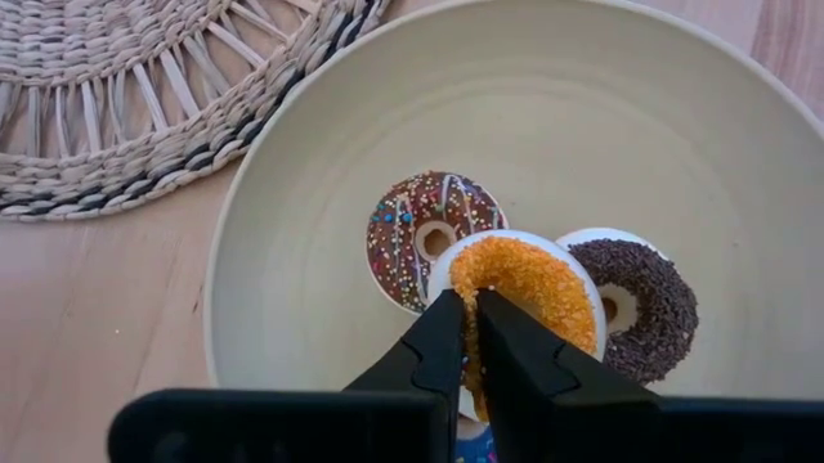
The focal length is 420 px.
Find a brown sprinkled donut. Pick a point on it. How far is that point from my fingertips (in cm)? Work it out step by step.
Where the fingertips would meet: pixel (454, 307), depth ≈ 11.0 cm
Brown sprinkled donut: pixel (419, 220), depth ≈ 12.4 cm
Forward = object depth − fingertip depth = 12.4 − 11.0 = 1.4 cm
Right of the fingertips ≈ -0.9 cm
Down from the fingertips ≈ -2.3 cm
Distance = √(forward² + right² + down²) = √(1.4² + (-0.9)² + (-2.3)²) = 2.8 cm
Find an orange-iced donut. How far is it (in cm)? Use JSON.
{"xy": [541, 278], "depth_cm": 10.7}
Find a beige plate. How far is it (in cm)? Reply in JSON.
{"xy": [322, 153], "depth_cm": 17.9}
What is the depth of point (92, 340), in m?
0.19
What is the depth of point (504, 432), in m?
0.06
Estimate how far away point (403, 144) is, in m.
0.18
